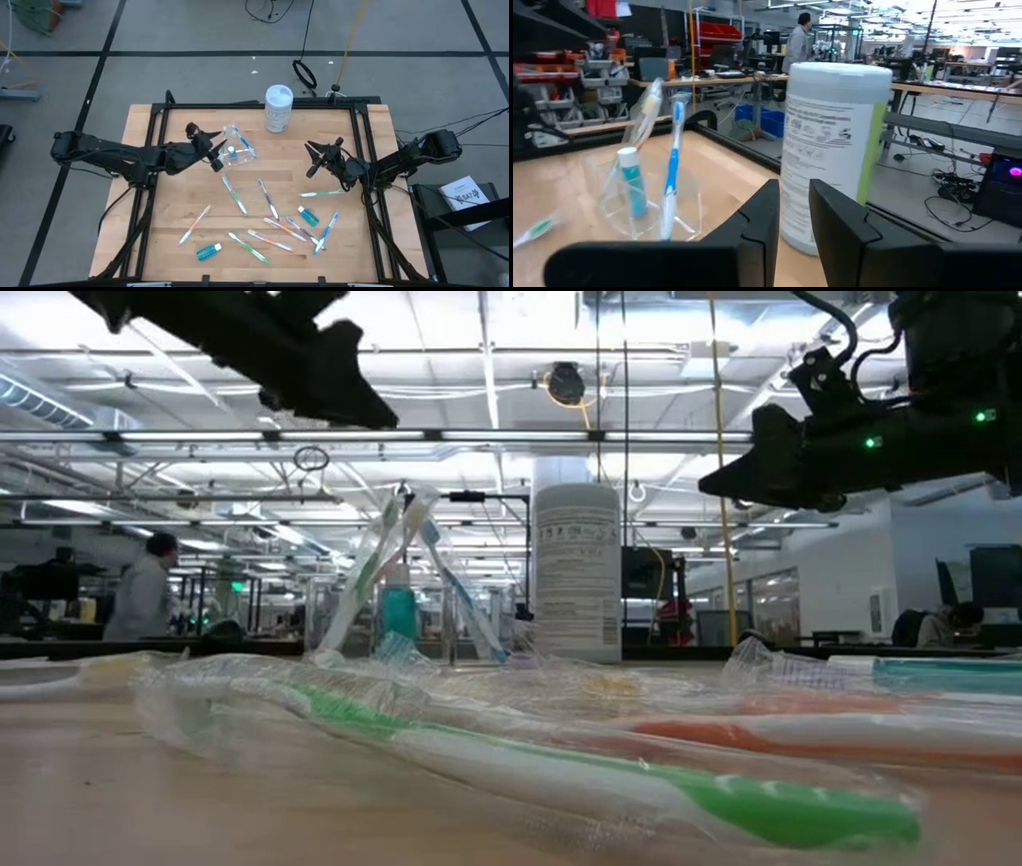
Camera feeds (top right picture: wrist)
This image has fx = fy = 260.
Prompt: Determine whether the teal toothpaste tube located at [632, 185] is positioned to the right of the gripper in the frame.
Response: No.

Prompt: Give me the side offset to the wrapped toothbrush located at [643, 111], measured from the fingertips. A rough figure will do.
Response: Left: 172 millimetres.

